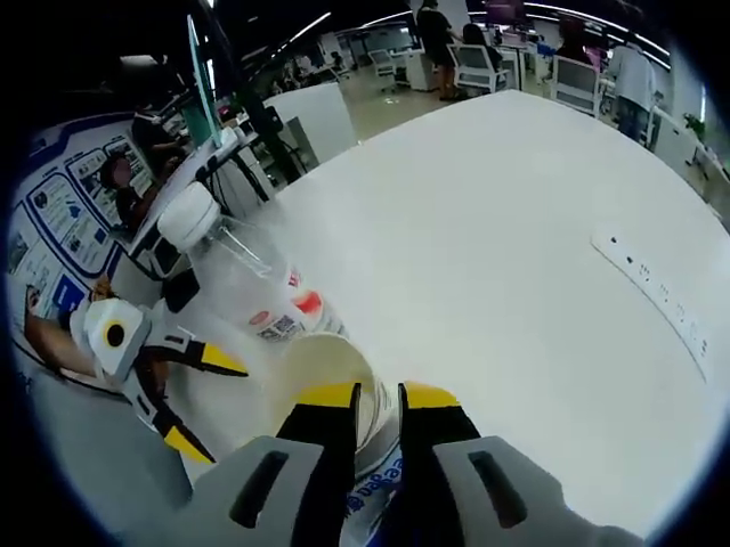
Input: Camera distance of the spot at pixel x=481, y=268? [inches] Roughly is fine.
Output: 9
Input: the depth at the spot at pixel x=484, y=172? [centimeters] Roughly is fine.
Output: 30
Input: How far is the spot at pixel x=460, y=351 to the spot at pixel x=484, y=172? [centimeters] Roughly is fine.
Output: 26
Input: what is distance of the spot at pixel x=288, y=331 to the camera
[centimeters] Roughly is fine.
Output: 14
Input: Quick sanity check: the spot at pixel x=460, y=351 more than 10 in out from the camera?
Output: no
